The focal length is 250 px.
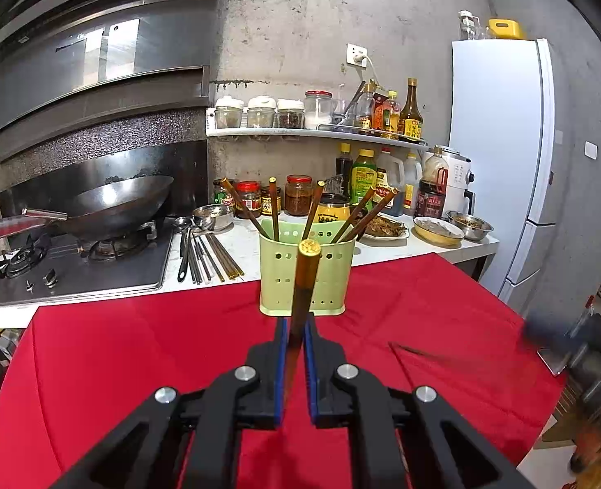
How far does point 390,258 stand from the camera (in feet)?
1.986

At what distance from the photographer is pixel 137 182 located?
0.651 metres

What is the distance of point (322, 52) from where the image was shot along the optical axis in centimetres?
70.5

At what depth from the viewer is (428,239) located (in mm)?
717

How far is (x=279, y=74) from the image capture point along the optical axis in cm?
70.3

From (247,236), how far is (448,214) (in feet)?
2.479

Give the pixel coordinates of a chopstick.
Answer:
(303, 286)

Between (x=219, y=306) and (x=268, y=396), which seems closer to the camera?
(x=268, y=396)

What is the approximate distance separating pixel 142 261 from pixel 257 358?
1.761 ft

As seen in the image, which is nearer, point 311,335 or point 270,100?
point 311,335

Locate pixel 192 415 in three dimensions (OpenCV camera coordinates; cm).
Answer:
(-3.3, 5.1, 5.9)

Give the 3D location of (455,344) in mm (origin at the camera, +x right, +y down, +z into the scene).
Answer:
(256, 158, 334)

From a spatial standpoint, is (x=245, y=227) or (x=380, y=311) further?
(x=245, y=227)

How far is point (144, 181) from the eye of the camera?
2.146 ft

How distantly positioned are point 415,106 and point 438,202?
381mm

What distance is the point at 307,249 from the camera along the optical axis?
0.277ft

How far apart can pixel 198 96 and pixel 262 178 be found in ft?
1.166

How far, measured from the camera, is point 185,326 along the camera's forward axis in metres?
0.345
